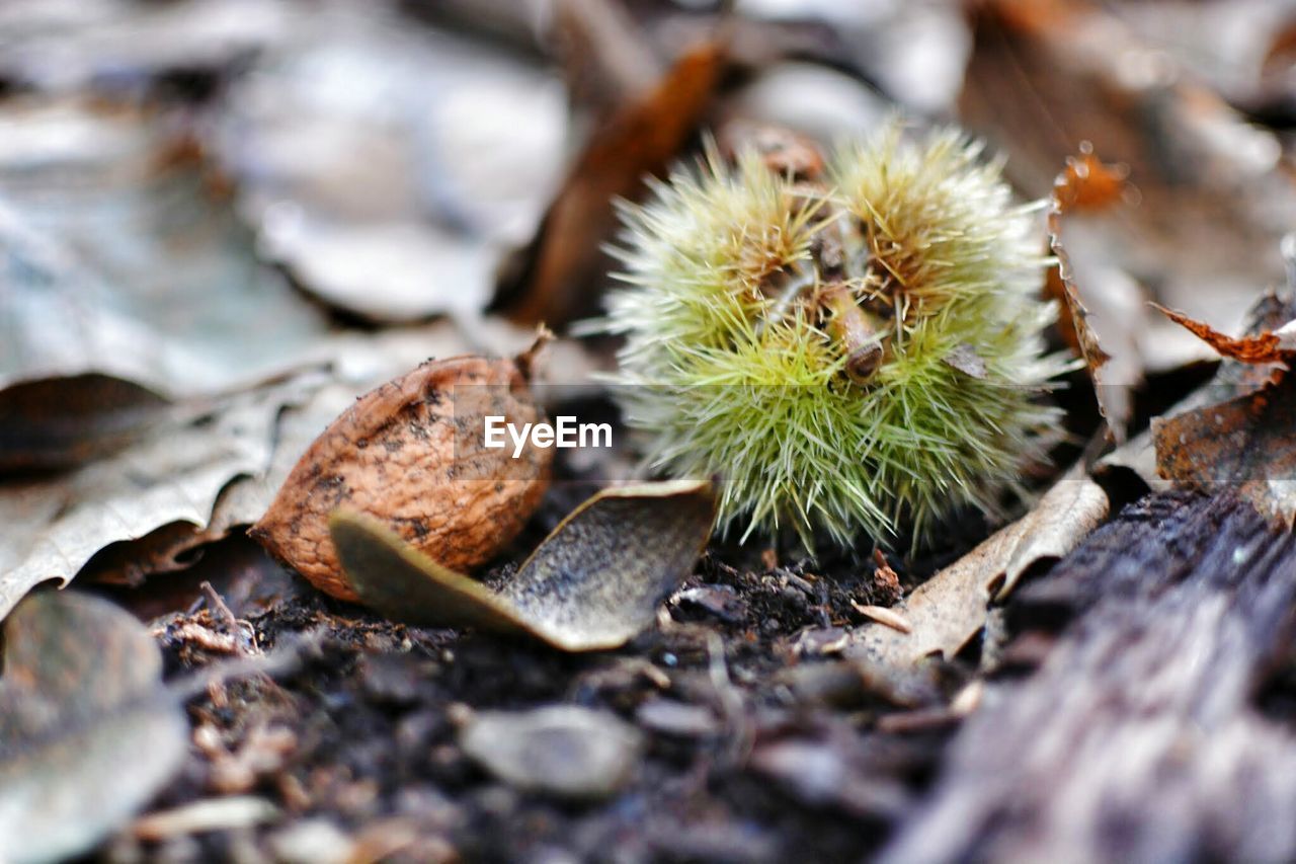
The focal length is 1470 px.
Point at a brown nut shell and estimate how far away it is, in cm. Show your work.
Location: (415, 471)
Edges: (262, 544), (540, 411)
Span in the image = √((540 − 262)² + (544 − 411)²) = 308 px
True span ≈ 3.8 cm
Depth = focal length × true span / span in the image = 1470 × 3.8 / 308 = 18.1 cm
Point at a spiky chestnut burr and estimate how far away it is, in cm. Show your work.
Location: (840, 333)
Edges: (606, 306), (1065, 361)
Span in the image = √((1065 − 606)² + (361 − 306)²) = 462 px
True span ≈ 5.9 cm
Depth = focal length × true span / span in the image = 1470 × 5.9 / 462 = 18.8 cm
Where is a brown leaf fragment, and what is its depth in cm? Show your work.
Location: (556, 576)
Edges: (356, 592), (704, 545)
Span in the image = √((704 − 356)² + (592 − 545)²) = 351 px
True span ≈ 4.0 cm
Depth = focal length × true span / span in the image = 1470 × 4.0 / 351 = 16.8 cm
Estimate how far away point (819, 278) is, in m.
0.191
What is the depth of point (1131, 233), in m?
0.245
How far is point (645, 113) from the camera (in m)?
0.234
